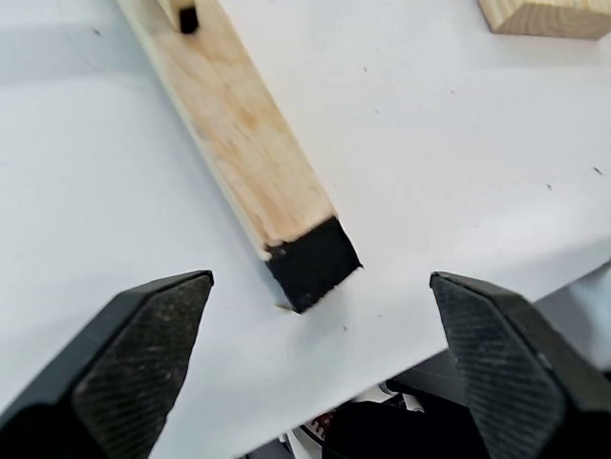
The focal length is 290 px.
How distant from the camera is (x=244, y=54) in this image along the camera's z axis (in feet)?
0.413

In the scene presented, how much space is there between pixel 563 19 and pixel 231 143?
0.278 meters

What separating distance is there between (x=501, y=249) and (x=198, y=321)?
171 mm

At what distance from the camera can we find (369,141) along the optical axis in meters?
0.158

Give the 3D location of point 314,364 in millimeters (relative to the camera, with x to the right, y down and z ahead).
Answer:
(0, 50, 129)

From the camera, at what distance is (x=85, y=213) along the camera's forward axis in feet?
0.366

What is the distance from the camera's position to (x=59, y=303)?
0.342ft

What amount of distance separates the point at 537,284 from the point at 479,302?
0.475 feet

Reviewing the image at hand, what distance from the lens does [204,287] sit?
92 mm

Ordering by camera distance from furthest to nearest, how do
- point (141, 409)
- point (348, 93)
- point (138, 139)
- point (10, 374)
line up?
point (348, 93) → point (138, 139) → point (10, 374) → point (141, 409)

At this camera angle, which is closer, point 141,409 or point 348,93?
point 141,409

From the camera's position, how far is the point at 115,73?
12.4 centimetres

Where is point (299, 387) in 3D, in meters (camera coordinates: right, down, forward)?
(-0.007, 0.059, 0.126)

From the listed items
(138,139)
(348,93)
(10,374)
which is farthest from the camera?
(348,93)

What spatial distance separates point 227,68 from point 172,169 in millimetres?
49

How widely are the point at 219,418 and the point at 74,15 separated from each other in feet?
0.590

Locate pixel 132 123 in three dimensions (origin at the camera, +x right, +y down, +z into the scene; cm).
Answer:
(-7.8, -5.4, 12.3)

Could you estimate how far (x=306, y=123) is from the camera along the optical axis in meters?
0.148

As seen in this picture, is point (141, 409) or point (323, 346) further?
point (323, 346)

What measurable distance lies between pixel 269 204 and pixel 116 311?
6.8 cm

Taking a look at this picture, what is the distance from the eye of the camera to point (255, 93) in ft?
0.409

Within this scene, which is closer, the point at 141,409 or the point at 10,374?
the point at 141,409

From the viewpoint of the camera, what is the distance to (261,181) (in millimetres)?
118
